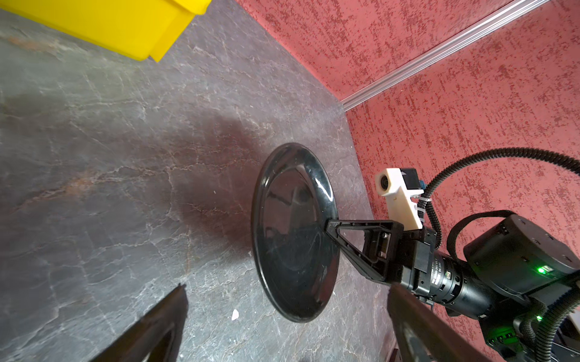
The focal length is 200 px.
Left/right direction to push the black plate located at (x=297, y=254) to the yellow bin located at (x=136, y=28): left.
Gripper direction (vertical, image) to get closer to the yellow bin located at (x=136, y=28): up.
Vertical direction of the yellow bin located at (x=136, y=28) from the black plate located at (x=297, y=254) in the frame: up
